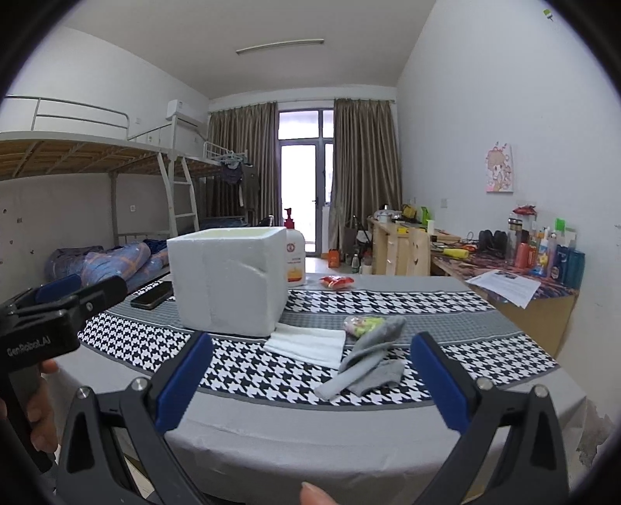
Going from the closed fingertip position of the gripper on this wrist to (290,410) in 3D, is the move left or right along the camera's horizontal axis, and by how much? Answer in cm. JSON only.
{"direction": "left", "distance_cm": 2.4}

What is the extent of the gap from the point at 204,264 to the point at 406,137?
3.63m

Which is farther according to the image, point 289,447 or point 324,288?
point 324,288

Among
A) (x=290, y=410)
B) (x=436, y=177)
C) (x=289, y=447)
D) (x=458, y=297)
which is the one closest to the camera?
(x=289, y=447)

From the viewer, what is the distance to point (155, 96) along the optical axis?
218.8 cm

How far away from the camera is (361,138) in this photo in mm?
3431

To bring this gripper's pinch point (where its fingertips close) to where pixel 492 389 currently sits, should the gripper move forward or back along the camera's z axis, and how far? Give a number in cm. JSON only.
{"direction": "back", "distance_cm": 7.3}

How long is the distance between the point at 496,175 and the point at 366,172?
8.748ft

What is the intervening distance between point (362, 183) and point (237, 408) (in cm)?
377.9

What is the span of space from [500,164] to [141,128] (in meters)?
3.75

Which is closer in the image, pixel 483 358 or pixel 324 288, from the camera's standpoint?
pixel 483 358

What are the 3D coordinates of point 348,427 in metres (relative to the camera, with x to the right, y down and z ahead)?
(0.038, 0.167, 0.201)

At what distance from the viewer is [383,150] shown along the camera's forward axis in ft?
11.29

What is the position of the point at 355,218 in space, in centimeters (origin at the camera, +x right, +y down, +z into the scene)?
(69.0, -71.5, 360.5)

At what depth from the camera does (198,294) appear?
35.7 cm

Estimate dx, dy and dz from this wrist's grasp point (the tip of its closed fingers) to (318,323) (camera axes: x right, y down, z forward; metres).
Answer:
(0.012, 0.071, 0.299)

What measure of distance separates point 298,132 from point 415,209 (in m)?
2.41

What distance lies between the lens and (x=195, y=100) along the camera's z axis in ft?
10.15

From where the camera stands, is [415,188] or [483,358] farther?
[415,188]

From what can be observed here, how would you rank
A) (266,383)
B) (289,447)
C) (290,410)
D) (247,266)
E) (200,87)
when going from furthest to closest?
(200,87) → (247,266) → (266,383) → (290,410) → (289,447)

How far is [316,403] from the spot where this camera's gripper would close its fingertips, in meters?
0.16

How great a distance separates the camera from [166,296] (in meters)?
0.51

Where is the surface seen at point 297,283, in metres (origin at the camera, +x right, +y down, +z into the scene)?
(-0.035, 0.048, 0.610)

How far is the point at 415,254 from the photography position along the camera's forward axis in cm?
114.3

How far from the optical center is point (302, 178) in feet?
12.80

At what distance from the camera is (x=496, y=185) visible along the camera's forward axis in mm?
1090

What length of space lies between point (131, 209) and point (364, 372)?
320.6cm
